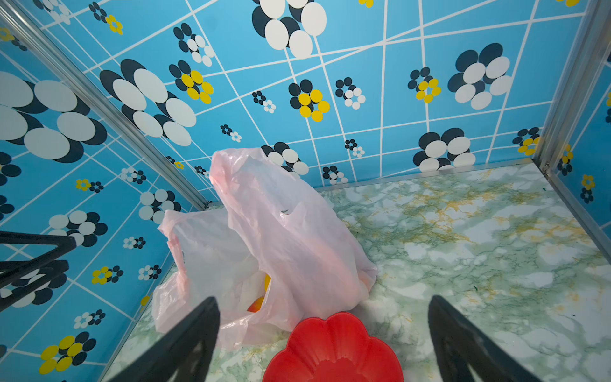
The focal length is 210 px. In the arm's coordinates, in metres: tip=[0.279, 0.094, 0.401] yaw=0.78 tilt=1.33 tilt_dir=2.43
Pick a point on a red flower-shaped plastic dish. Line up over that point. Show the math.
Red flower-shaped plastic dish: at (332, 350)
Spot straight below the gripper: below the picture
Offset right in the picture ~ -0.098 m
Offset up in the picture ~ 0.081 m
Picture right, in the arm's axes = (cos(yaw), sin(yaw)) = (cos(0.78), sin(0.78)) = (0.711, 0.703)
Picture up, in the arm's axes = (-sin(yaw), cos(yaw)) = (-0.703, 0.711)
Move = offset right * picture right + offset up * picture up = -0.098 * (0.711, 0.703) + 0.081 * (-0.703, 0.711) = (-0.127, -0.011) m
New position = tip + move = (0.279, 0.094) + (-0.127, -0.011) = (0.152, 0.083) m
Distance to move = sqrt((-0.127)**2 + (-0.011)**2) = 0.127 m
Lined up to begin with (within 0.02 m)? 0.127 >= 0.02, so no
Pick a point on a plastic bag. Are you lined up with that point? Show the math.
Plastic bag: at (302, 247)
Spot straight below the gripper: below the picture
Offset right in the picture ~ -0.071 m
Offset up in the picture ~ 0.141 m
Picture right, in the arm's axes = (cos(yaw), sin(yaw)) = (cos(0.78), sin(0.78)) = (0.711, 0.703)
Picture up, in the arm's axes = (-sin(yaw), cos(yaw)) = (-0.703, 0.711)
Move = offset right * picture right + offset up * picture up = -0.071 * (0.711, 0.703) + 0.141 * (-0.703, 0.711) = (-0.150, 0.050) m
New position = tip + move = (0.279, 0.094) + (-0.150, 0.050) = (0.129, 0.144) m
Distance to move = sqrt((-0.150)**2 + 0.050**2) = 0.158 m
Lined up (within 0.02 m)? 0.158 >= 0.02, so no
